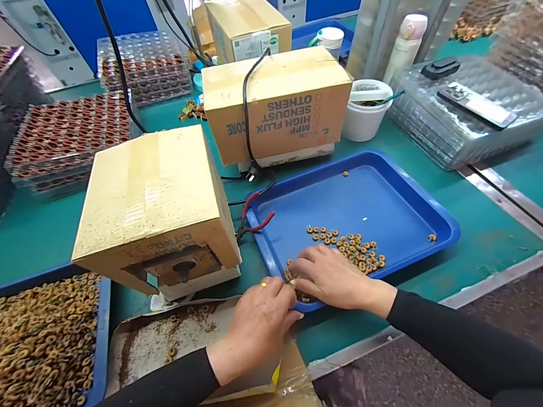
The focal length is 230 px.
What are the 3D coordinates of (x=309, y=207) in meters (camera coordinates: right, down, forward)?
(0.096, 0.010, 0.586)

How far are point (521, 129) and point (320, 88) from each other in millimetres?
519

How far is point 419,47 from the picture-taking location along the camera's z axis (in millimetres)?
639

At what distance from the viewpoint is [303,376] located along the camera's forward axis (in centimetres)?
37.0

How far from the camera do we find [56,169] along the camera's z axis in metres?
0.58

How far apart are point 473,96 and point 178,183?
27.42 inches

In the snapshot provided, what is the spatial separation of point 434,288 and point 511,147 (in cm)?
47.1

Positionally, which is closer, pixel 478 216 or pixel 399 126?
pixel 478 216

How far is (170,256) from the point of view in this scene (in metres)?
0.32

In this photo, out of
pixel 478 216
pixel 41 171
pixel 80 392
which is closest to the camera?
pixel 80 392

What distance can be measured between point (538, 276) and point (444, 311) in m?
1.25

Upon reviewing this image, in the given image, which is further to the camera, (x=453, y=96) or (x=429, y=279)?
(x=453, y=96)

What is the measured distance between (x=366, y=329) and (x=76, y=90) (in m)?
1.34

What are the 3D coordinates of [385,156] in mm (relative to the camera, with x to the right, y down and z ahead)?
(285, -118, 581)

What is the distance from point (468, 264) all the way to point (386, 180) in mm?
239

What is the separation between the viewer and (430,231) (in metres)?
0.49

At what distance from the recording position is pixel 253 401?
35.3 centimetres

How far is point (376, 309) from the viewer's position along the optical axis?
1.124 feet

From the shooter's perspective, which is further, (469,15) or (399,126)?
(469,15)

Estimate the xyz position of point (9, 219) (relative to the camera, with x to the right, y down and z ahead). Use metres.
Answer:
(-0.697, 0.042, 0.613)

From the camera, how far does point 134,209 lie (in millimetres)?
303

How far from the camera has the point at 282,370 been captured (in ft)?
1.22

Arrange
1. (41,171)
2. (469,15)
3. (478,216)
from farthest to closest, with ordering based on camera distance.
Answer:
(469,15)
(41,171)
(478,216)
